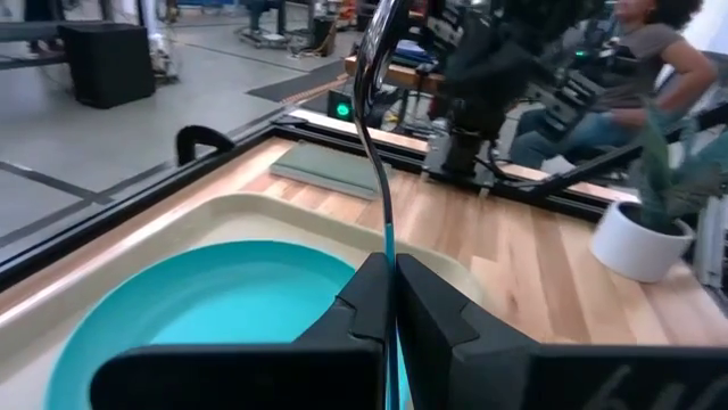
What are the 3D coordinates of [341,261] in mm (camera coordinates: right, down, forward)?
(-25, 54, 378)

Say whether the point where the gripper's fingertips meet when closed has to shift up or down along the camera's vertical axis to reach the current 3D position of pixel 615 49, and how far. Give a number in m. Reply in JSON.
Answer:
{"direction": "up", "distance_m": 0.158}

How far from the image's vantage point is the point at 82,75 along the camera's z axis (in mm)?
2768

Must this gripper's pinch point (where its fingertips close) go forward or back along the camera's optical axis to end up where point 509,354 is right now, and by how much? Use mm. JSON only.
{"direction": "back", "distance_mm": 67}

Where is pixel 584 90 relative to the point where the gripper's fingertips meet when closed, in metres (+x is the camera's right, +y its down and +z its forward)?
(0.178, -0.120, 0.205)

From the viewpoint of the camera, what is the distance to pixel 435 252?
1.435 feet

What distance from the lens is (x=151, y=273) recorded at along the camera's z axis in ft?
1.087

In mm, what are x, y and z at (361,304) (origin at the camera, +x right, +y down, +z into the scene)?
(-1, 19, 72)

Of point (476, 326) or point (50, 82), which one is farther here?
point (50, 82)

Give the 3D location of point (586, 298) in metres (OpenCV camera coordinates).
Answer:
(0.267, 0.110, 0.443)

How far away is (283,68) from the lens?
466.9 cm

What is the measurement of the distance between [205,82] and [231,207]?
3.840 m

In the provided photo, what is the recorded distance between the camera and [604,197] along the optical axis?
2.156ft

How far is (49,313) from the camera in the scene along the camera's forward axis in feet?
1.007

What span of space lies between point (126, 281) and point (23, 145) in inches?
109.14

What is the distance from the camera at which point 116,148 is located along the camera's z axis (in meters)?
2.390

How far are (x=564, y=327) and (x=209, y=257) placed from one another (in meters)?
0.382

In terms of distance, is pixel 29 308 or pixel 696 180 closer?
pixel 29 308

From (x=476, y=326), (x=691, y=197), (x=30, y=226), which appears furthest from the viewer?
(x=30, y=226)

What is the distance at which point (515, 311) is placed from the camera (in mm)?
408

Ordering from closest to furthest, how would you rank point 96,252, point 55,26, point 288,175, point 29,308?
point 29,308 < point 96,252 < point 288,175 < point 55,26

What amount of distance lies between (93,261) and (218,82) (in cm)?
393.4

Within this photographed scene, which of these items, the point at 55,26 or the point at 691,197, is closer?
the point at 691,197

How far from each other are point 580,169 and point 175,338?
23.97 inches

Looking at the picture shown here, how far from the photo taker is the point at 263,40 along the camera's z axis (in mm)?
5232

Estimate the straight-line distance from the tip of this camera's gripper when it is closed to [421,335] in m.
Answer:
0.034

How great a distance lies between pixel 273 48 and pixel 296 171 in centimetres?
531.9
